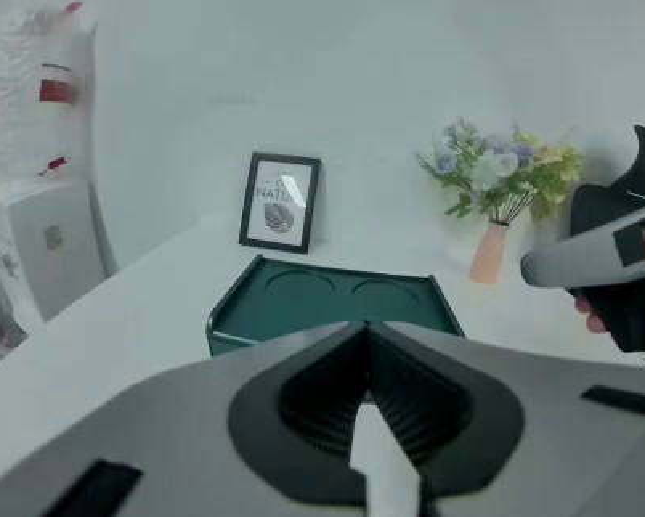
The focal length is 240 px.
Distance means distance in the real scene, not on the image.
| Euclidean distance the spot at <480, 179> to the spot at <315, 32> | 0.443 metres. |
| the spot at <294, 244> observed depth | 0.510 metres. |
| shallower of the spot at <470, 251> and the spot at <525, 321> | The spot at <525, 321>. |
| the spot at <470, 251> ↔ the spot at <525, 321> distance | 0.244 metres. |
